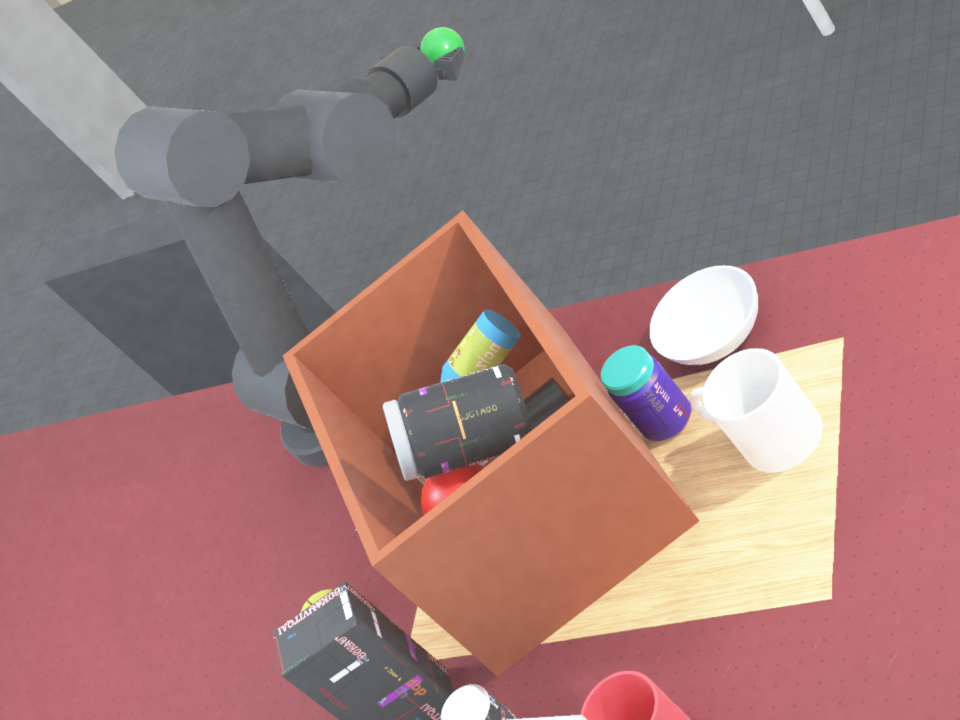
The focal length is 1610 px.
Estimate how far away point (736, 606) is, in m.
1.525
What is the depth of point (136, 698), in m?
1.945
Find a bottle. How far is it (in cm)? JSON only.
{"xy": [482, 346], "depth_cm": 170.4}
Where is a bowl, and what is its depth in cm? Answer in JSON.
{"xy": [705, 316], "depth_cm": 178.5}
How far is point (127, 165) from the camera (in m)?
1.837
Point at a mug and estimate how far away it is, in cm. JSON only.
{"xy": [769, 426], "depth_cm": 154.8}
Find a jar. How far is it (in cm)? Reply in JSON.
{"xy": [457, 422], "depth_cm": 154.5}
